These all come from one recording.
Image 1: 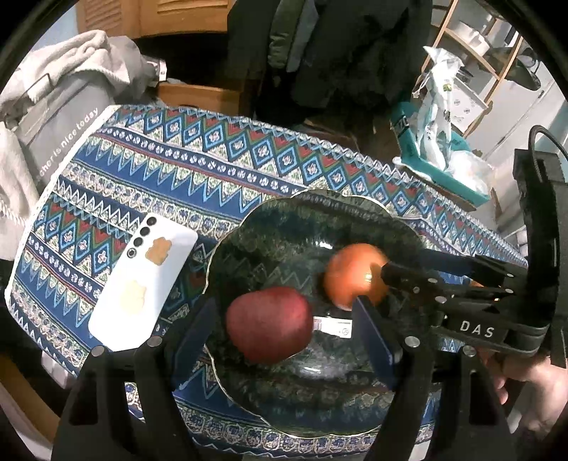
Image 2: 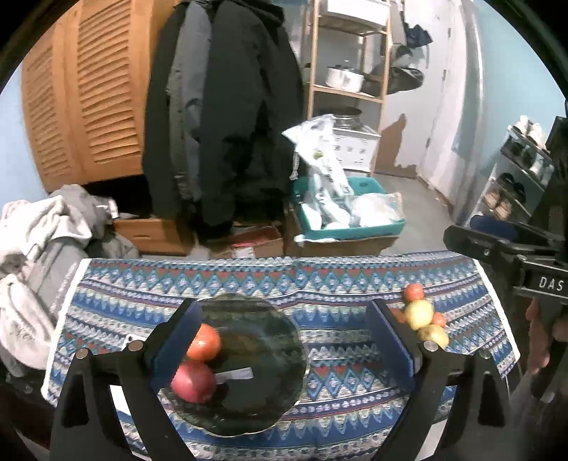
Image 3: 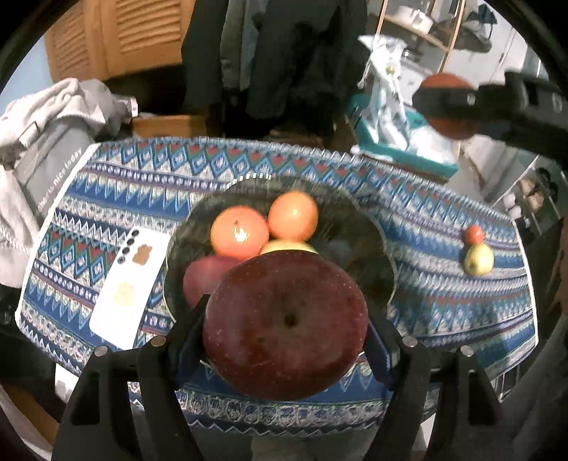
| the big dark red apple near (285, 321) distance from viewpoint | 76 millimetres |
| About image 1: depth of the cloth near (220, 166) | 264 millimetres |
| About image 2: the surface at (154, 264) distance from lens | 423 millimetres |
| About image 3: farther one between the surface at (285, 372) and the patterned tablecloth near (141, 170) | the patterned tablecloth near (141, 170) |
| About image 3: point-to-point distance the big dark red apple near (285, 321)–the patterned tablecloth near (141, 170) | 354 millimetres |
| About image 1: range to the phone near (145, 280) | 188 millimetres |
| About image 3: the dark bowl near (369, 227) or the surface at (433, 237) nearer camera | the dark bowl near (369, 227) |
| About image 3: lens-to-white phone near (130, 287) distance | 211 millimetres |
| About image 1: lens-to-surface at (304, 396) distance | 174 millimetres |
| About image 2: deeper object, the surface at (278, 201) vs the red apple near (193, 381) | the surface at (278, 201) |
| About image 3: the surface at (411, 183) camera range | 348 millimetres |
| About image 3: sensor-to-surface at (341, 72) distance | 423 millimetres |
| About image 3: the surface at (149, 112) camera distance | 640 millimetres |
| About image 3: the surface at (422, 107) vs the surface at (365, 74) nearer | the surface at (422, 107) |
